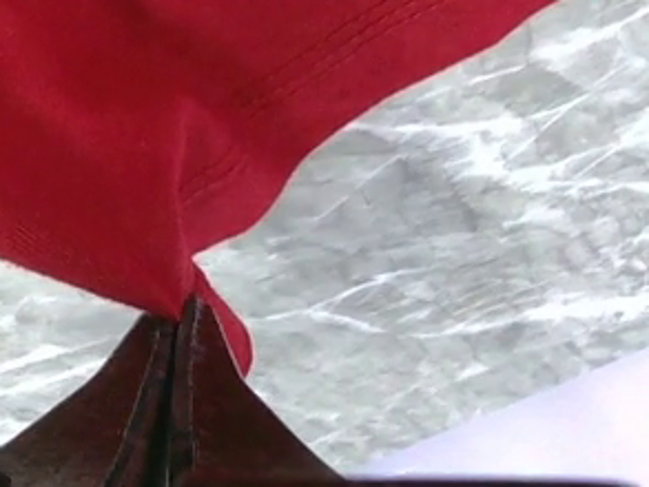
[request] Quick check: how far is pixel x=58, y=147 from pixel x=173, y=29? Answer in mm. Roughly is fine. Just the number.
[reply] 32
[request] Quick check: how far is pixel x=54, y=136 from pixel x=488, y=9? Answer in mm. Roughly is fine. Just the number.
[reply] 92
[request] Quick check: how far is pixel x=641, y=100 from pixel x=577, y=229? Answer in mm. Roughly is fine. Just the number.
[reply] 47
[request] I want to know how far pixel x=54, y=136 is from the camera. Answer in mm. Roughly is fine. Just the number.
[reply] 165
[request] Looking at this photo, what's the depth of pixel x=58, y=147? Answer in mm. Roughly is fine. Just the number.
[reply] 167
